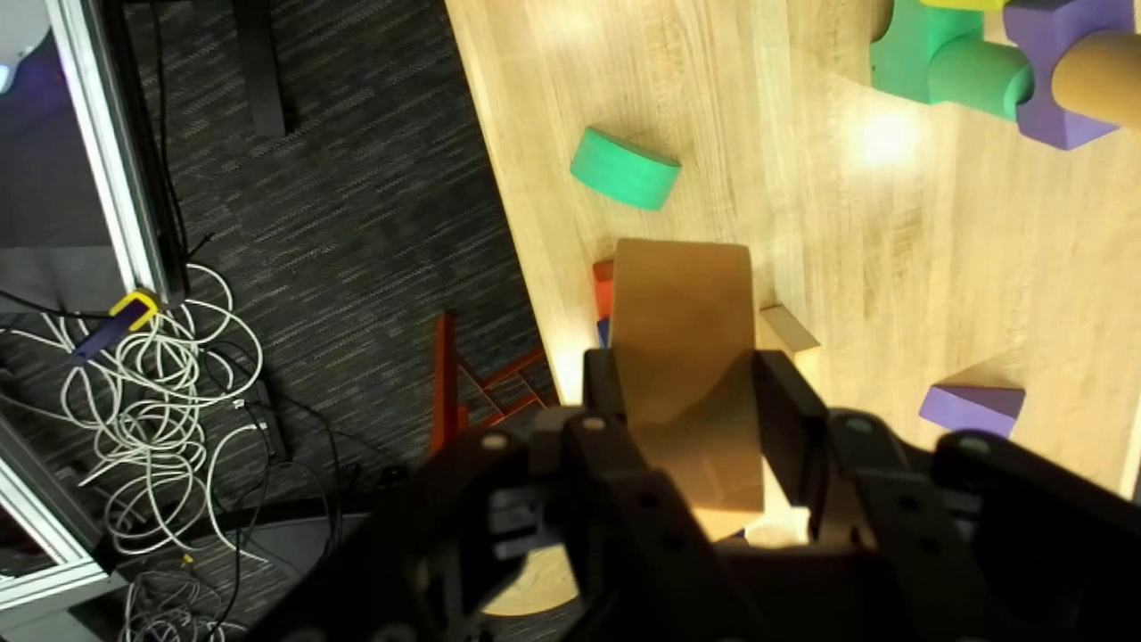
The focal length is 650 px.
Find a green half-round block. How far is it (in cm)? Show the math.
Pixel: (627, 172)
Endpoints: (576, 152), (670, 190)
Size in the image = √((670 − 576)² + (190 − 152)²) = 101 px
True size ≈ 7.6 cm
Distance = focal length × true size ÷ size in the image = 650 × 7.6 ÷ 101 = 48.9 cm
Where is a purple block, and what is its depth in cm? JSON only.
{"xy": [960, 407], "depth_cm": 63.1}
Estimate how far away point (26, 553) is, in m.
1.570
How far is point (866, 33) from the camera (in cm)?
48.7
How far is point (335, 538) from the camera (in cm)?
160.9
